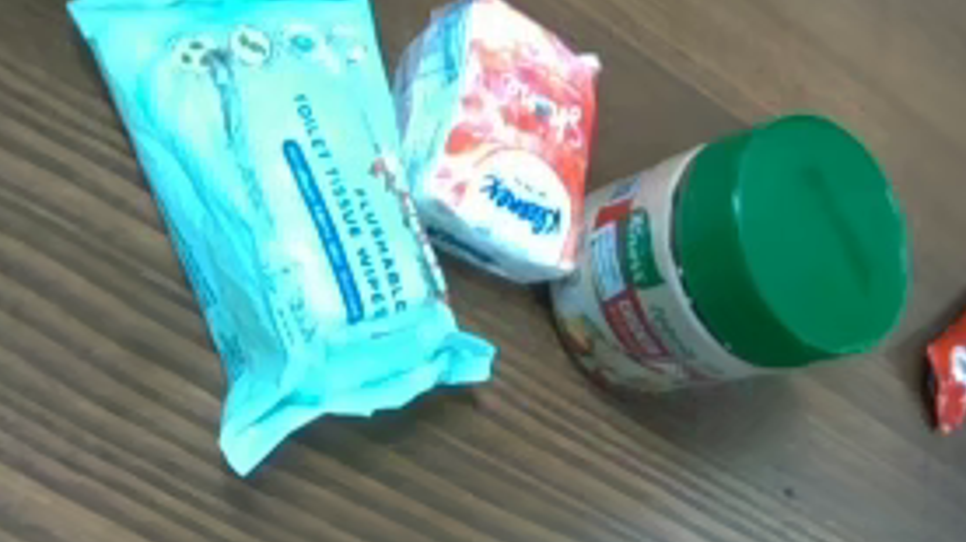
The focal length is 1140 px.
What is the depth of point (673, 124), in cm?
39.8
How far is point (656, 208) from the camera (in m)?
0.307
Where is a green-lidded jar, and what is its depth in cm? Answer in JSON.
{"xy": [740, 246], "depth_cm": 28.3}
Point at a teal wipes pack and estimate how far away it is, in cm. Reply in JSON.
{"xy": [236, 54], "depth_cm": 28.4}
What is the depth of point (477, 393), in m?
0.329
